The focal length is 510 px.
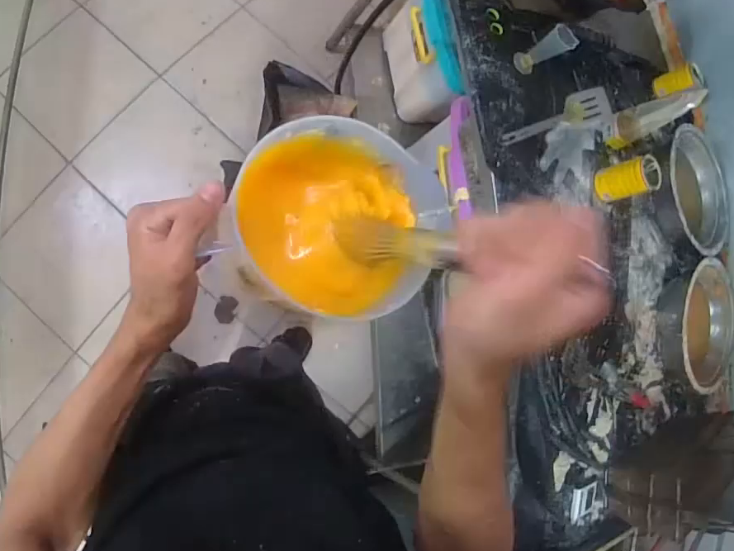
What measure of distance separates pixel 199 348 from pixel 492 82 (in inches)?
43.39

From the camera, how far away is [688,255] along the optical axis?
1089 millimetres

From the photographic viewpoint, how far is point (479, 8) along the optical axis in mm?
899

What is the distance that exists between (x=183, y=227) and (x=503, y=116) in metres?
0.736

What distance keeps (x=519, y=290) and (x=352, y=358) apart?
4.289 ft

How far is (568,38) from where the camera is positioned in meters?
0.814

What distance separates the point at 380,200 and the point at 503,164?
20.98 inches

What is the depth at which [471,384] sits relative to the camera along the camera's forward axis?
0.970 feet

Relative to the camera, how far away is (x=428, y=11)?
1185 mm

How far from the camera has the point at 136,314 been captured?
32.7 centimetres

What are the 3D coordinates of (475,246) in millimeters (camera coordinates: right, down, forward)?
(64, -16, 292)

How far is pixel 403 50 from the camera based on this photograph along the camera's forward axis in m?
1.381

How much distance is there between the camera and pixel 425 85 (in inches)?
52.22

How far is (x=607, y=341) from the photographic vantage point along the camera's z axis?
3.162 ft

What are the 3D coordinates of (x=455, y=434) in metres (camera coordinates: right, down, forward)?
(0.061, 0.106, 0.327)

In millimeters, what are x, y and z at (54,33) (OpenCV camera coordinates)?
(-931, -736, 1201)
